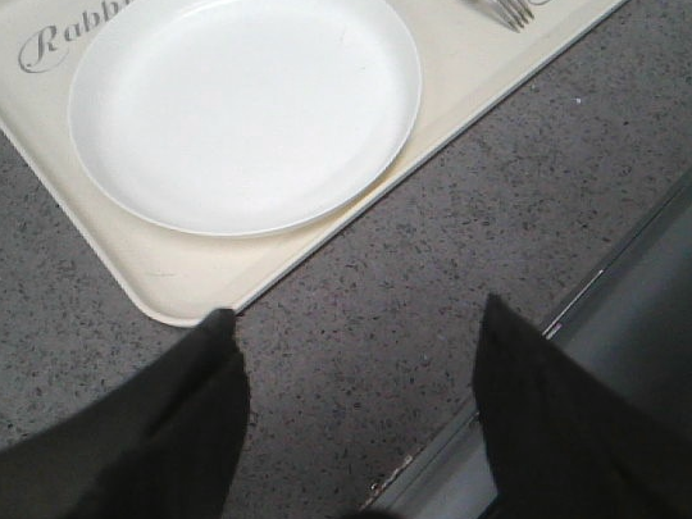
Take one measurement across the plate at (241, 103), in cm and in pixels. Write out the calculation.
True span ≈ 18.3 cm
Edges: (69, 98), (419, 98)
Span in the image = 419 − 69 = 350 px
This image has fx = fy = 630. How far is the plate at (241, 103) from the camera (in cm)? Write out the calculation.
Distance = focal length × true span / span in the image = 630 × 18.3 / 350 = 32.9 cm
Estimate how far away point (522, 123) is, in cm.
33.7
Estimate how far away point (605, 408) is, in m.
0.083
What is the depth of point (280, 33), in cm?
37.1
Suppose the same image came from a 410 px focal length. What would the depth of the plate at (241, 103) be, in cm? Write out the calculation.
Distance = focal length × true span / span in the image = 410 × 18.3 / 350 = 21.4 cm
